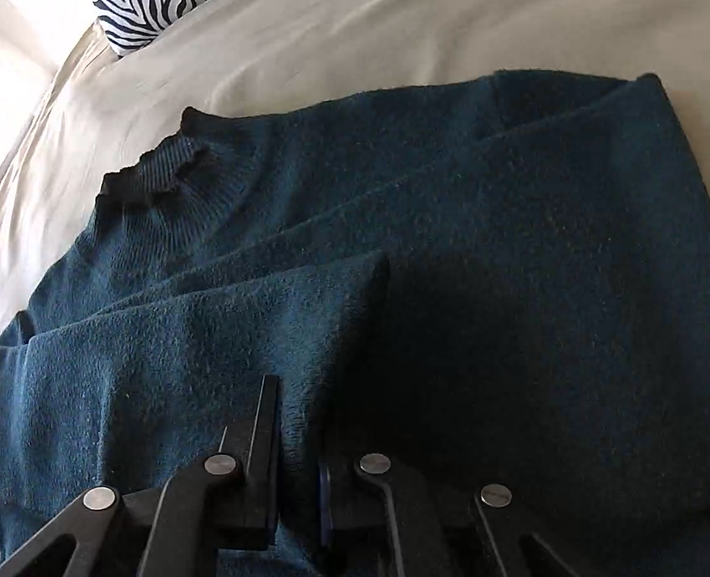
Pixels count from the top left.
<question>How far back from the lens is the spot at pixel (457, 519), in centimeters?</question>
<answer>Looks like 6.7 cm.</answer>
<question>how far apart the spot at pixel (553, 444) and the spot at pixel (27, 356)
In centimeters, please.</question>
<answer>It's about 30.4 cm.</answer>
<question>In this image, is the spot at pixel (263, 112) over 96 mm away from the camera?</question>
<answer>yep</answer>
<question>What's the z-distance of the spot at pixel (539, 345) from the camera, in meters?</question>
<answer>0.105 m from the camera.</answer>
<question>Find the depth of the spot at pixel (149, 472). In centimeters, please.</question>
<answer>13.2 cm.</answer>
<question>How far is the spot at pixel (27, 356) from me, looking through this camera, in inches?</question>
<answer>It's about 8.0 in away.</answer>
